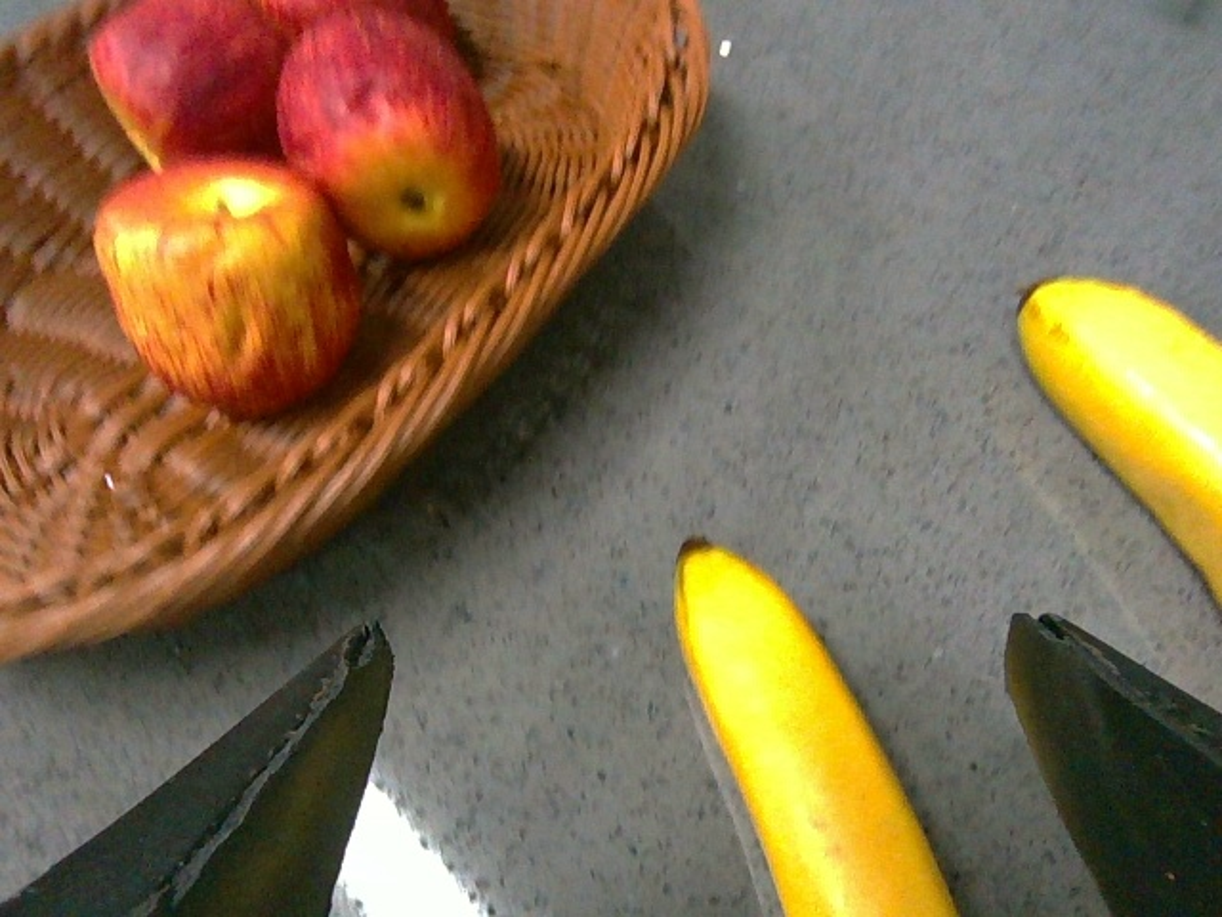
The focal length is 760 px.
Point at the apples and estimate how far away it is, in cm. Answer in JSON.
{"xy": [228, 279], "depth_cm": 19.7}
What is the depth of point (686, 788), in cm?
19.1
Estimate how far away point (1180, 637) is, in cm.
19.6
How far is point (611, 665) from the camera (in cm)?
20.9
